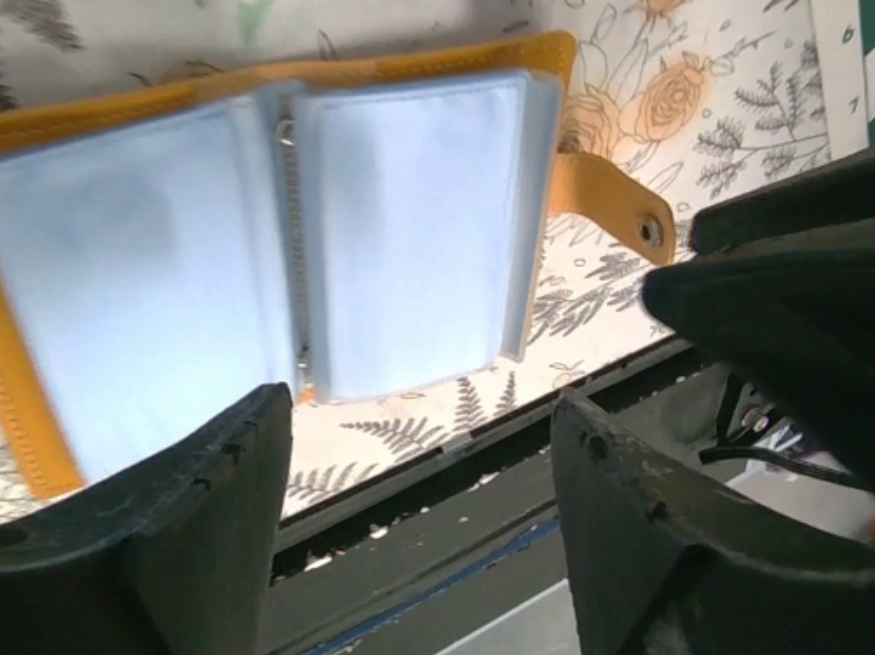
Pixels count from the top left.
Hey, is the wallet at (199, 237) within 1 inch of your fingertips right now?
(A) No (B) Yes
A
